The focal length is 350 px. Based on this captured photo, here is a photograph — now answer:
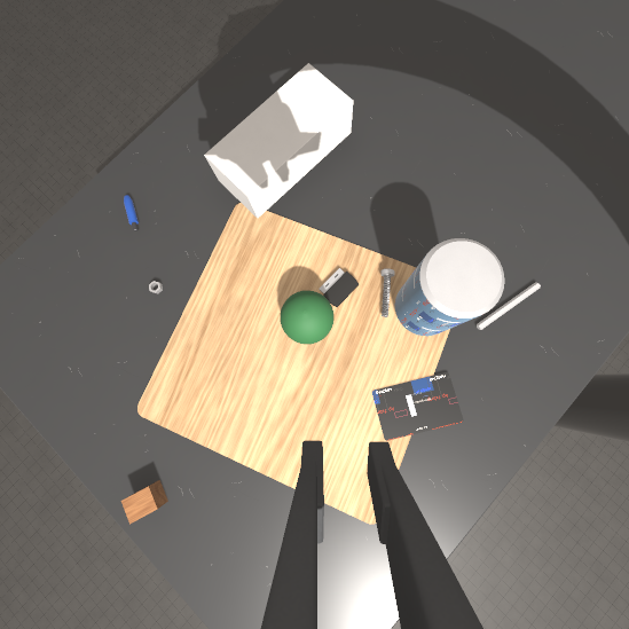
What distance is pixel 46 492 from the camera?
1.165 metres

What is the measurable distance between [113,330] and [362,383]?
0.960 feet

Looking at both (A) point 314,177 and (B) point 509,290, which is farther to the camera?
(A) point 314,177

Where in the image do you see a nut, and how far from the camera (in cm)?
(155, 283), 41.2 cm

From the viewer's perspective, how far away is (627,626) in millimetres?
1013

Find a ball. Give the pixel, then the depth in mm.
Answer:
[306,316], 341 mm

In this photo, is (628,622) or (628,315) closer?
(628,315)

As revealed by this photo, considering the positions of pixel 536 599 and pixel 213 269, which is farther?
pixel 536 599

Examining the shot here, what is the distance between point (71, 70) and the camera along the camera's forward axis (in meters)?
1.466

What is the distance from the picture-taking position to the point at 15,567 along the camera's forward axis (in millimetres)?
1127

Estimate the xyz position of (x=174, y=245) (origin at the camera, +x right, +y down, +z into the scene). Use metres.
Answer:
(-0.168, -0.083, 0.425)

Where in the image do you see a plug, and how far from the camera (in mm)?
[338,287], 394 mm

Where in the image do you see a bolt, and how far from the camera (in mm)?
[386, 290], 388 mm

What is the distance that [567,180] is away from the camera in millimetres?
415

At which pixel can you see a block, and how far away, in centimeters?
[144,502], 35.1 centimeters

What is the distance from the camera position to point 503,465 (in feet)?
1.188

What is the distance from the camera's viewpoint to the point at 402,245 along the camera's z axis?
411mm

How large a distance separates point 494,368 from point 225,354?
0.297m

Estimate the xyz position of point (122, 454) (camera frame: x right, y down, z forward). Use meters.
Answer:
(-0.210, 0.153, 0.384)

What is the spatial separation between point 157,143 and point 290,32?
0.764 feet

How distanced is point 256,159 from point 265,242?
0.294 feet

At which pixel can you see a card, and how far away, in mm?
[417,406], 374 mm

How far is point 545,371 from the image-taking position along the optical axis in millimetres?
377
